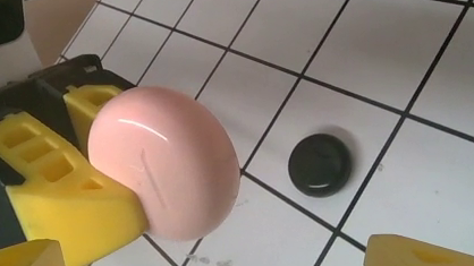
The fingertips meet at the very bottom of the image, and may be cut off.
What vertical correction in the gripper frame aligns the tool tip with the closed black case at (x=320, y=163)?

122mm down.

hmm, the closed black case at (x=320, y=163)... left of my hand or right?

Right.

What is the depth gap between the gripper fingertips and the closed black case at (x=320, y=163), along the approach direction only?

210mm.

